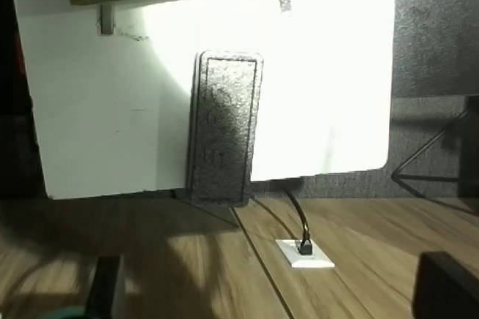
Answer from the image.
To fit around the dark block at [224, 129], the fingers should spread 0.055 metres.
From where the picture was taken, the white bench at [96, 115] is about 0.452 metres away.
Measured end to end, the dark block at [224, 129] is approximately 0.123 metres.
